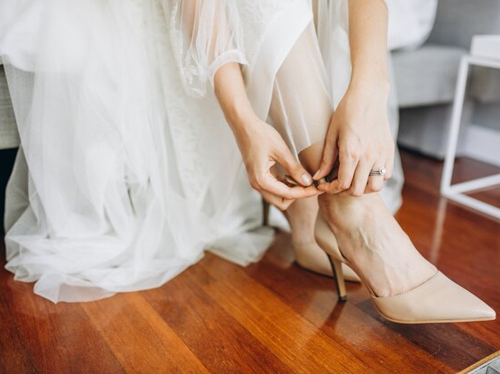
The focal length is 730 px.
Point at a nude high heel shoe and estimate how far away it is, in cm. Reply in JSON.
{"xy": [412, 300], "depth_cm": 90.8}
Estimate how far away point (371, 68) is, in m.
0.92
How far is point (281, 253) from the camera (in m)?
1.16
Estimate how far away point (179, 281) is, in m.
1.07
